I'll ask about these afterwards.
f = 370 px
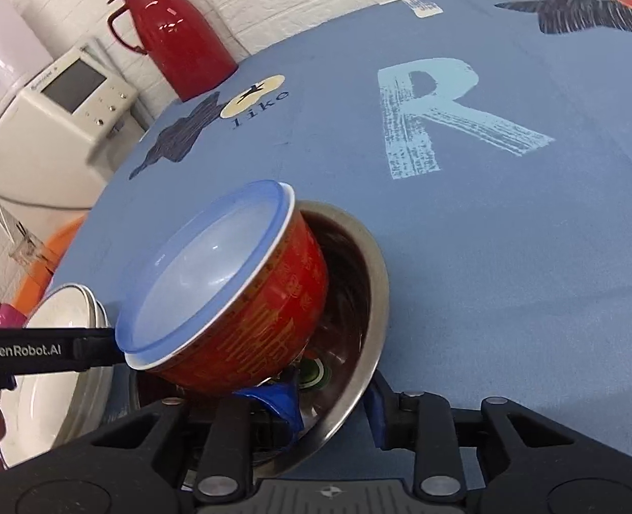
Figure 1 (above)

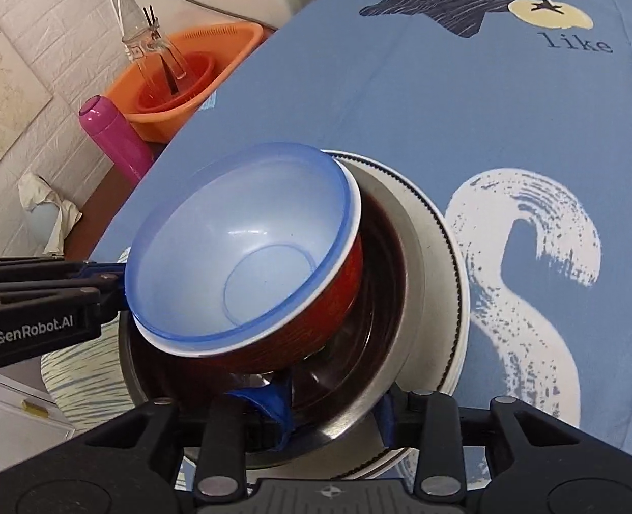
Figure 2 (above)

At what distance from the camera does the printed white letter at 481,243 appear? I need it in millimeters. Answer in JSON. {"result_mm": 209}
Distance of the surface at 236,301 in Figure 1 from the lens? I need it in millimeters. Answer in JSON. {"result_mm": 104}
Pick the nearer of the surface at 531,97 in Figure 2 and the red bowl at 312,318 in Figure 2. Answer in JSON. {"result": "red bowl at 312,318 in Figure 2"}
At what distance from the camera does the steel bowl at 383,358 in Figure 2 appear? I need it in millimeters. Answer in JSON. {"result_mm": 112}
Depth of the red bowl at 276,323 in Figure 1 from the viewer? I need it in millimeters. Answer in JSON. {"result_mm": 109}
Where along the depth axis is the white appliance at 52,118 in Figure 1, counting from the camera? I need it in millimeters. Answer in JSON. {"result_mm": 593}
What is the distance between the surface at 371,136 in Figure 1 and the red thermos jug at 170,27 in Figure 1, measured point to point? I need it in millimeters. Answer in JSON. {"result_mm": 553}
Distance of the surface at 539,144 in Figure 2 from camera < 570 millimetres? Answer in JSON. {"result": true}
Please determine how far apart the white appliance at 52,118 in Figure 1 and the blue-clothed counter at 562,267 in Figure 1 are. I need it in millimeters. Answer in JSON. {"result_mm": 834}
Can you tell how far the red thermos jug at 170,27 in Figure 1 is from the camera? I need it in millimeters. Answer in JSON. {"result_mm": 589}
